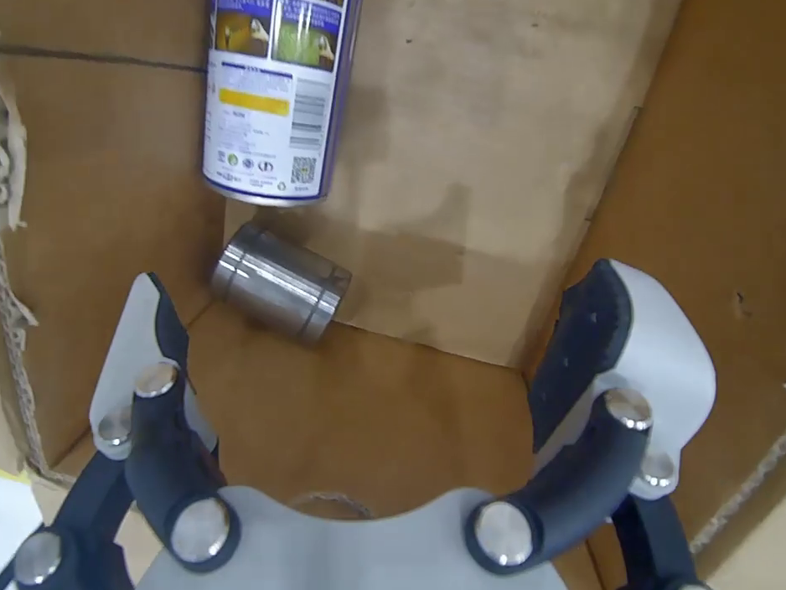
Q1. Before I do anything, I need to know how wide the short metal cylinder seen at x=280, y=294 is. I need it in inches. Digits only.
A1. 1.9

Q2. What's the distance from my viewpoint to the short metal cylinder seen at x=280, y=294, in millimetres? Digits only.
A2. 216

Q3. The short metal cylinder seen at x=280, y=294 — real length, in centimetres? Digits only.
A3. 6.9

